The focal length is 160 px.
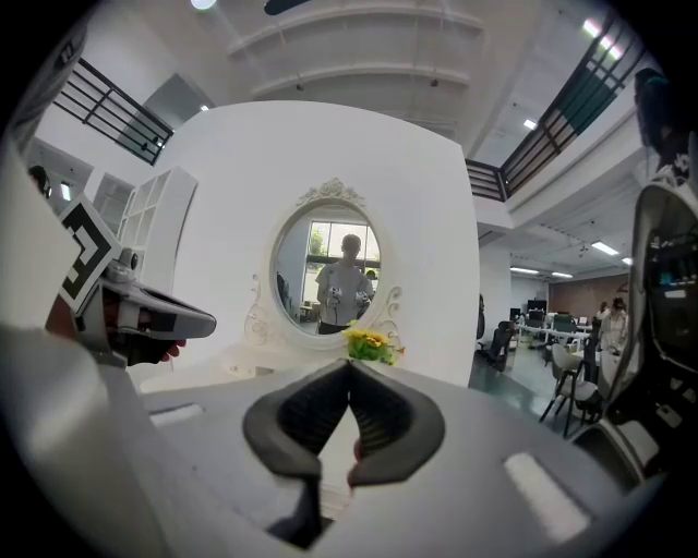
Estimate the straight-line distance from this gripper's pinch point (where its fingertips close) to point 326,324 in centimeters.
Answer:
57.5

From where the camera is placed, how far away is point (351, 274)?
26.36 inches

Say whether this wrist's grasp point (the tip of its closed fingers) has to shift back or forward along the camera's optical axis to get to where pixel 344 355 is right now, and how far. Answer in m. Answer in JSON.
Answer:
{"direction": "forward", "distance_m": 0.494}

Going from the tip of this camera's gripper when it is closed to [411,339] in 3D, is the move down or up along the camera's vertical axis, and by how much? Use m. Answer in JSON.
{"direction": "down", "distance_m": 0.177}

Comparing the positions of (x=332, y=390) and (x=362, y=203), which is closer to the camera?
(x=332, y=390)

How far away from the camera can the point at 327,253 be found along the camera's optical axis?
2.272 ft

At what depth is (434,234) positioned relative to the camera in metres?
0.630

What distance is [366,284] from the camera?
2.139 feet

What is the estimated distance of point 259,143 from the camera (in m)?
0.759

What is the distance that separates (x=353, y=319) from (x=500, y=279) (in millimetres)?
3946

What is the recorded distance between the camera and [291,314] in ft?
2.212

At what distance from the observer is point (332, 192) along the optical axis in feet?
2.133

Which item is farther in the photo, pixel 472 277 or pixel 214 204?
pixel 214 204

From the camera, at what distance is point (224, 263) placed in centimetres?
68.5

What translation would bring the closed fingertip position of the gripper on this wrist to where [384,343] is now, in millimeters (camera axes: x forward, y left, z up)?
(367, -112, -141)

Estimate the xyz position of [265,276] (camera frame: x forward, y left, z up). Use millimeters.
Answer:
(653, 358, 16)

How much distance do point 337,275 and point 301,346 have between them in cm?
32.3

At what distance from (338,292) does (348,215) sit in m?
0.338

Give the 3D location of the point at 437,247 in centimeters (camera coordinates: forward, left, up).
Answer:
(62.5, -36.3, 13.2)

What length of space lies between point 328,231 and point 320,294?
0.277 meters

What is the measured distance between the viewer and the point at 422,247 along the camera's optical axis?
62.5 centimetres

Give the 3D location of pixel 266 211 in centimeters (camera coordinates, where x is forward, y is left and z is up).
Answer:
(68.3, 38.6, 31.6)

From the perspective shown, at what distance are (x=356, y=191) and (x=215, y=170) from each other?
3.356 feet

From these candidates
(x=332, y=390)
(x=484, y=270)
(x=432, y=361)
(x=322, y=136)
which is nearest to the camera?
(x=332, y=390)

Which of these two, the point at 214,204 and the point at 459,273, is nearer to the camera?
the point at 459,273

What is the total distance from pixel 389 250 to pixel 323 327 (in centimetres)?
41.1

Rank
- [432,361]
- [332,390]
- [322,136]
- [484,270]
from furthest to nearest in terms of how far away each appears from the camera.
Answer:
[484,270] → [322,136] → [432,361] → [332,390]
